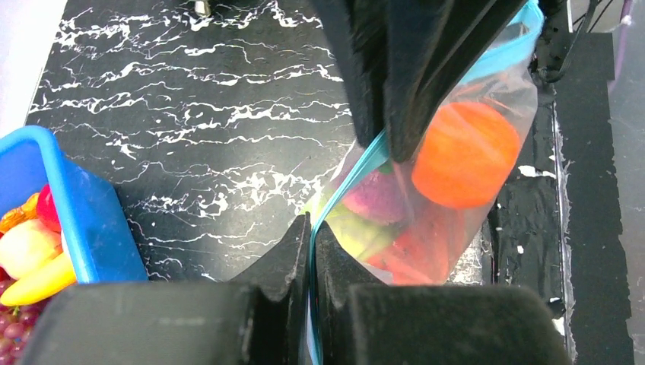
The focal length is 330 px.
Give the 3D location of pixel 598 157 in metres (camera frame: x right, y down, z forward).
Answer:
(0.309, -0.031, 0.356)

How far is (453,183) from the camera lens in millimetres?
187

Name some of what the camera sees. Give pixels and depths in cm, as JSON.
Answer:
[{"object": "orange", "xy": [465, 154], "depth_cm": 18.1}]

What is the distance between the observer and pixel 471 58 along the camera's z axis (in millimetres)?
119

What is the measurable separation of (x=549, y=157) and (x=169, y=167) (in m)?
0.48

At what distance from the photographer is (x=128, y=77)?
20.55 inches

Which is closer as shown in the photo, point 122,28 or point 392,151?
point 392,151

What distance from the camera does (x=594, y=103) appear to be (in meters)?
0.37

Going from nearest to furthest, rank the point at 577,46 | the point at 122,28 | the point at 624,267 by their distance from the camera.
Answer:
1. the point at 624,267
2. the point at 577,46
3. the point at 122,28

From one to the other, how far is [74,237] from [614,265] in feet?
1.76

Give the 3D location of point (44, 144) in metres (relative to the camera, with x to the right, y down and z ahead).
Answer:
(-0.296, -0.045, 0.353)

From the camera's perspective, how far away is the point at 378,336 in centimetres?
3.1

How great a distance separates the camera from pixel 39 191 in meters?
0.43

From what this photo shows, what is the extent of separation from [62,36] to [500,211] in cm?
75.3

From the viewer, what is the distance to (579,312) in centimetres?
32.4

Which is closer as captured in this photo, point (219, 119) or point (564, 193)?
point (564, 193)

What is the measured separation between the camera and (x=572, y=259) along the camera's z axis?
13.24 inches

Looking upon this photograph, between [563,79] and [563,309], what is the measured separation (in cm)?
26.1
